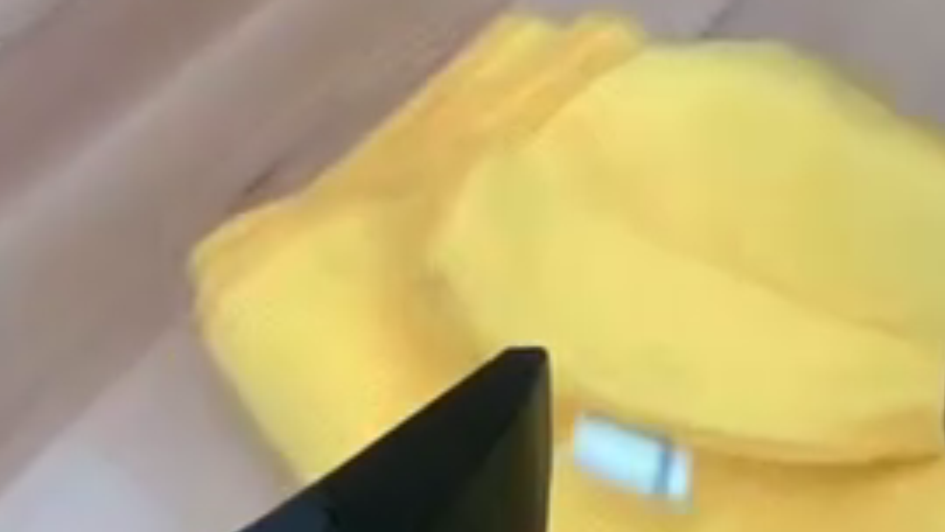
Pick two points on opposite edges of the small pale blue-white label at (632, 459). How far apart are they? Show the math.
True span ≈ 2.1 cm
Edges: (576, 443), (691, 476)
Span in the image = √((691 − 576)² + (476 − 443)²) = 120 px
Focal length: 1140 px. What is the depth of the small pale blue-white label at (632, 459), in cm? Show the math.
Depth = focal length × true span ÷ span in the image = 1140 × 2.1 ÷ 120 = 19.9 cm
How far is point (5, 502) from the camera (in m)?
0.21
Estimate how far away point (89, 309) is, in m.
0.23
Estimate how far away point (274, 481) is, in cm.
22.1
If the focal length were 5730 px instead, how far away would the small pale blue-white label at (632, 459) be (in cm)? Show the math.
Depth = focal length × true span ÷ span in the image = 5730 × 2.1 ÷ 120 = 100.3 cm
